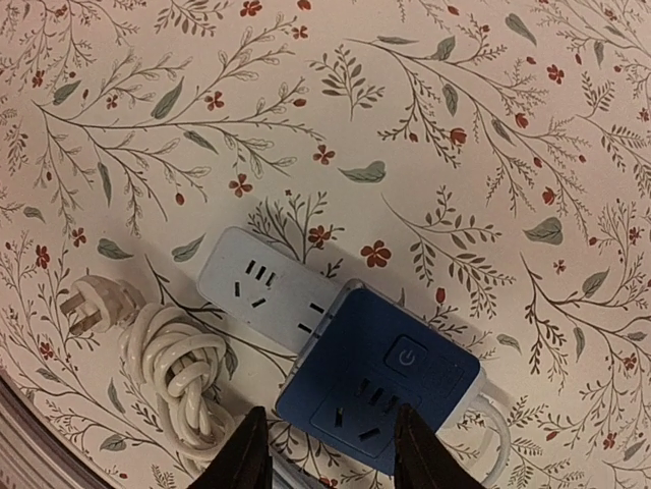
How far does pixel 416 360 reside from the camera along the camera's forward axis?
11.8cm

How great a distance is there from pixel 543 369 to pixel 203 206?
25.9 cm

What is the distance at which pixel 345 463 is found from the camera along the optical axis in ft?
0.674

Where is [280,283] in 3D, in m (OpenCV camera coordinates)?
(-0.025, 0.022, 0.180)

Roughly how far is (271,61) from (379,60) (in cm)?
7.3

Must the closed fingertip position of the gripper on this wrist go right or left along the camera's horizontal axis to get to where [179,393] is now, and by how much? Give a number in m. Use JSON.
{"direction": "left", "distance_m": 0.082}

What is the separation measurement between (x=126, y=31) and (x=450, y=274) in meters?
0.306

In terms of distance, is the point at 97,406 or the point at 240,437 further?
the point at 97,406

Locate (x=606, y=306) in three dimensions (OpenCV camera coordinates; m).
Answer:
(0.214, 0.049, 0.203)

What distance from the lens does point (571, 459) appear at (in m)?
0.202

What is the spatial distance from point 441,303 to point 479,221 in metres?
0.057

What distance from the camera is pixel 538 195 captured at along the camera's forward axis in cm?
20.6

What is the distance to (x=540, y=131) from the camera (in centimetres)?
20.6

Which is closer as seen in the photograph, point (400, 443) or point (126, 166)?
point (400, 443)

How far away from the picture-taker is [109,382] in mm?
209

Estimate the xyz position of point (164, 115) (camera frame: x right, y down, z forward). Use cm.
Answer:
(-11.2, -8.7, 21.1)

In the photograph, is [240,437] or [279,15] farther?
[279,15]

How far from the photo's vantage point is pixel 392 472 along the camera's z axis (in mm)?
118

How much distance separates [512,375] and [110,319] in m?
0.257

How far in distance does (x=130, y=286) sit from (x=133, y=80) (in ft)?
0.494

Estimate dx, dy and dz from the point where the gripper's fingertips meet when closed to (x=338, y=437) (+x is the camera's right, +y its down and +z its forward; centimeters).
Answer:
(0.3, 2.2, 2.6)

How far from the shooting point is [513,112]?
8.13 inches

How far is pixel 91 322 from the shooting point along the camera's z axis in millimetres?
159

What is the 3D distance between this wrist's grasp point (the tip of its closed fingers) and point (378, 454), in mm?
44

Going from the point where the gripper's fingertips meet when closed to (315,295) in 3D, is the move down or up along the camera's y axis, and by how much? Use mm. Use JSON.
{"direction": "up", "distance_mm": 25}
